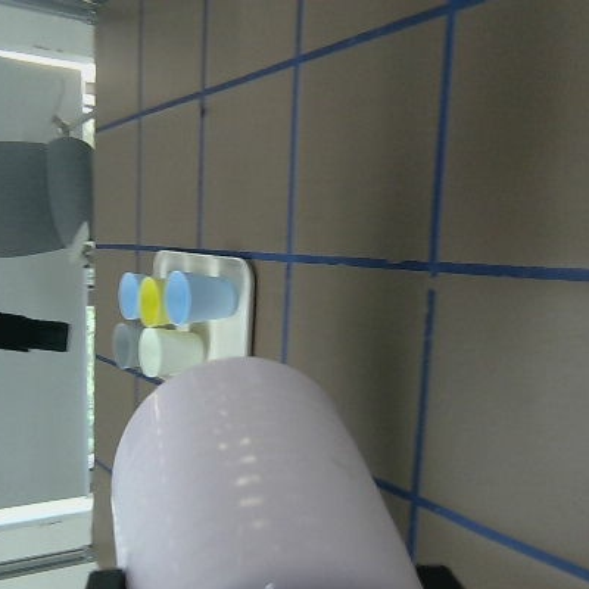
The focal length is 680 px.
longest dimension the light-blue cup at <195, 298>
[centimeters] 10.6 cm
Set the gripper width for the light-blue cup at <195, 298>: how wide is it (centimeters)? 6.2 cm
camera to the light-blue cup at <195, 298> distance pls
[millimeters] 941 mm
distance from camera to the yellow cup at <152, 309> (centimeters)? 105.2 cm
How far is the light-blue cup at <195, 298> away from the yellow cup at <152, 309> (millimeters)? 131 mm
